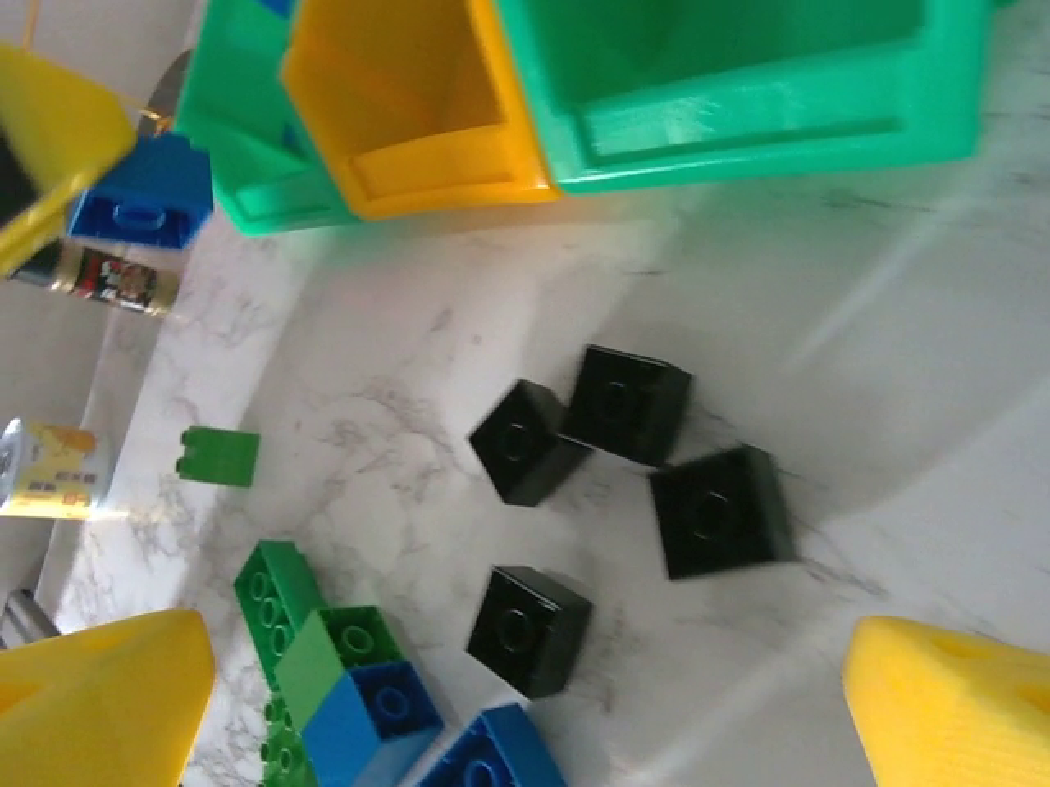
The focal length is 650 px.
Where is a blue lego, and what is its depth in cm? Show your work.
Position in the image: (151, 200)
Edges: (137, 243), (150, 139)
Apparent span = √((150 - 137)² + (243 - 139)²) = 105 px
Actual span ≈ 3.1 cm
Distance from the camera = focal length × actual span / apparent span = 650 × 3.1 / 105 = 19.2 cm
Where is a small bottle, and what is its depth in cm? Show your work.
Position in the image: (71, 269)
Edges: (89, 298), (101, 254)
Apparent span = √((101 - 89)² + (298 - 254)²) = 46 px
Actual span ≈ 3.4 cm
Distance from the camera = focal length × actual span / apparent span = 650 × 3.4 / 46 = 48.0 cm
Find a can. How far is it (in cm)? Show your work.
Position in the image: (56, 468)
Edges: (55, 427), (55, 518)
Apparent span = 518 - 427 = 91 px
Actual span ≈ 7.2 cm
Distance from the camera = focal length × actual span / apparent span = 650 × 7.2 / 91 = 51.4 cm
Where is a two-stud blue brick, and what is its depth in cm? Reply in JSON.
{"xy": [501, 753], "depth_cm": 20.2}
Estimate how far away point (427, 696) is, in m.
0.256
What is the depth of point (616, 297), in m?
0.237
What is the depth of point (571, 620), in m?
0.205
